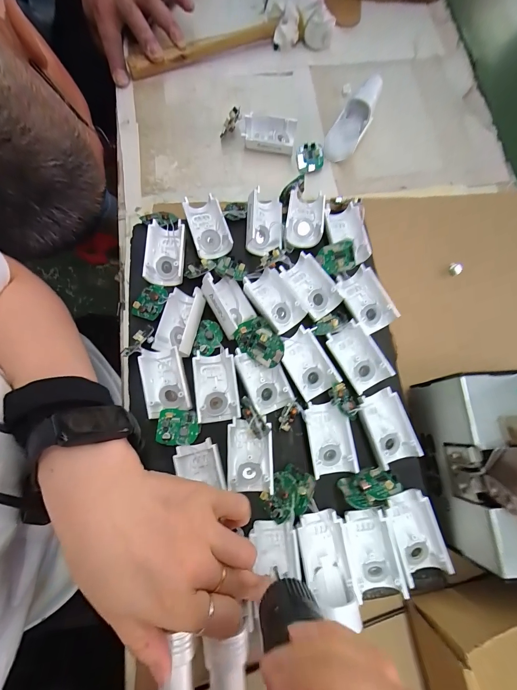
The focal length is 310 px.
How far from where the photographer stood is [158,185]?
0.344m

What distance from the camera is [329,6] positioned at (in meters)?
0.385

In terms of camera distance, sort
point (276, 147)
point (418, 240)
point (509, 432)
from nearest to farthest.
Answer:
1. point (509, 432)
2. point (418, 240)
3. point (276, 147)

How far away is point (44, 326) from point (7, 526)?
0.145 meters

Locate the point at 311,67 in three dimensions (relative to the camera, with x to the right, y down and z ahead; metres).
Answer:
(0.068, -0.356, 0.403)

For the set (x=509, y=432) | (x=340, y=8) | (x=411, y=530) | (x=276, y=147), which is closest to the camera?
(x=509, y=432)

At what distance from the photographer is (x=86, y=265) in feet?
3.493

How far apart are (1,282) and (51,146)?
11.7 cm

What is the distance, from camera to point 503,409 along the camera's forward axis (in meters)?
0.211

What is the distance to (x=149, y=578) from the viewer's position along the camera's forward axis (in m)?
0.166

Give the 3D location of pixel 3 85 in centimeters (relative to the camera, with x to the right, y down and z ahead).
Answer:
(-18.8, -19.1, 23.1)

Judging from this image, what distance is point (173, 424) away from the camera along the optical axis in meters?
0.261

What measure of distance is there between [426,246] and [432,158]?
132mm

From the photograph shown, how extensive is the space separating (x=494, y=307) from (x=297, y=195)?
247mm

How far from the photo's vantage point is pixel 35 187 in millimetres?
253

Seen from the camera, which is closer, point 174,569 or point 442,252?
point 174,569

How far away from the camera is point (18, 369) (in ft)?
0.760

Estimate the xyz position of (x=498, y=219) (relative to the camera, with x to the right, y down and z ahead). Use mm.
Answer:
(237, -124, 310)

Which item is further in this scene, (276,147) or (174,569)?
(276,147)

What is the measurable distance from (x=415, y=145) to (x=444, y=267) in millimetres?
154

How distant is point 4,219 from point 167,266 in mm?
128

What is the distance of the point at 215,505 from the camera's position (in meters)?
0.194

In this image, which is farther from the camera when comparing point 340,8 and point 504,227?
point 340,8
